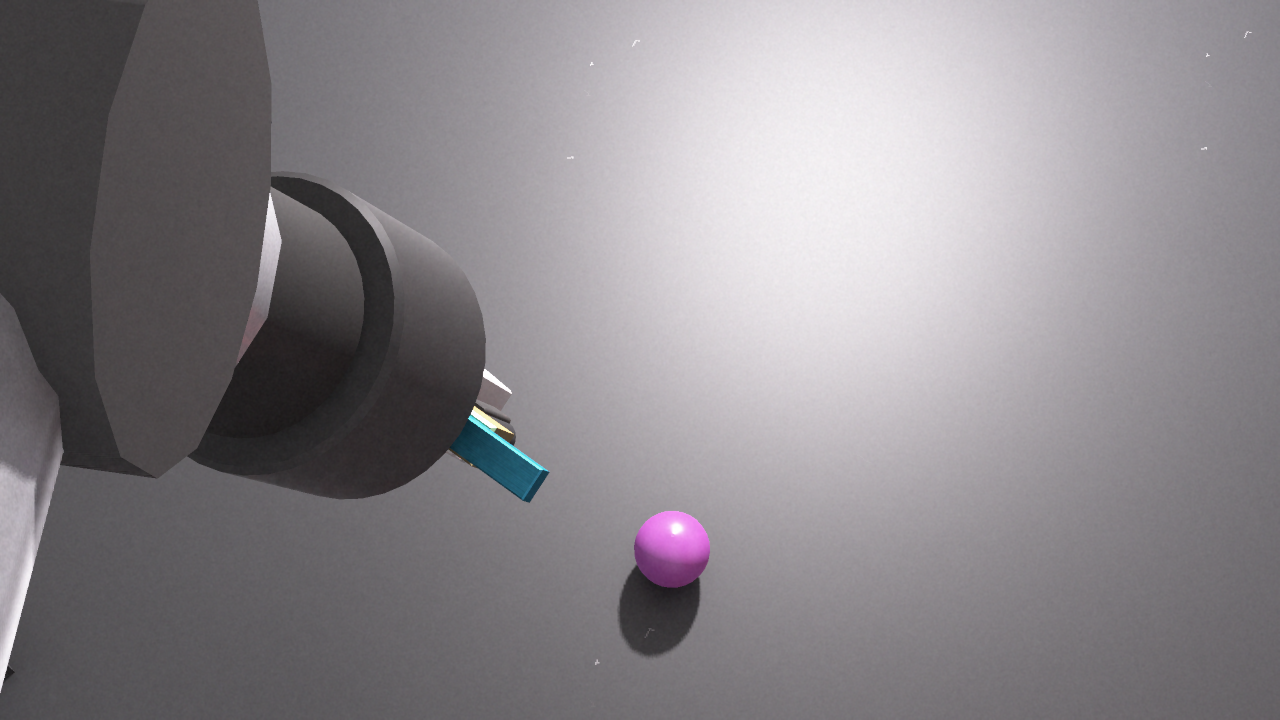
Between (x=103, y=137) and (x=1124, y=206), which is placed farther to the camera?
(x=1124, y=206)

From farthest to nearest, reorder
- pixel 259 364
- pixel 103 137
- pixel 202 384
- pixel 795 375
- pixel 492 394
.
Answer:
pixel 795 375
pixel 492 394
pixel 259 364
pixel 202 384
pixel 103 137

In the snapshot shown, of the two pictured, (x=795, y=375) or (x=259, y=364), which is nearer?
(x=259, y=364)

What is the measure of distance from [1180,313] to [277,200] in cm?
43.7

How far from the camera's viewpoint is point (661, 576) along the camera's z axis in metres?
0.660

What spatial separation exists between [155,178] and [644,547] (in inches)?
14.65

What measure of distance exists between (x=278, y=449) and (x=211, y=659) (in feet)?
0.799

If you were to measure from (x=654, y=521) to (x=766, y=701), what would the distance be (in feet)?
0.254

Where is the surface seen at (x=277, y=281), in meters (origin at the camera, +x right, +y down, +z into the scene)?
(-0.082, -0.018, 0.405)

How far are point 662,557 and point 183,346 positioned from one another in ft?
1.111

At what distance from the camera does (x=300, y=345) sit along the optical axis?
1.380 ft

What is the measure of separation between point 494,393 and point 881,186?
268 mm

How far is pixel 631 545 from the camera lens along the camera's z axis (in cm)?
68.6

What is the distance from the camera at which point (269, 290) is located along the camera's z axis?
39.0 centimetres

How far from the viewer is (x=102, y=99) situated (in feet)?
0.947

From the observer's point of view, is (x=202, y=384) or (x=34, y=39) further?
(x=202, y=384)

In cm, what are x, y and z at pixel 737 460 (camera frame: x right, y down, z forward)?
(3.8, 3.9, 70.2)

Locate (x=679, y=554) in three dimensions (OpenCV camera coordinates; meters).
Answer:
(0.014, 0.071, 0.656)

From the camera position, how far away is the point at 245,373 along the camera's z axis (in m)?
0.409

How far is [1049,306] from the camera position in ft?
2.408

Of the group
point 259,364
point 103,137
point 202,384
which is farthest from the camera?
point 259,364

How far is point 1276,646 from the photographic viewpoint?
2.194 feet

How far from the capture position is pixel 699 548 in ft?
2.166
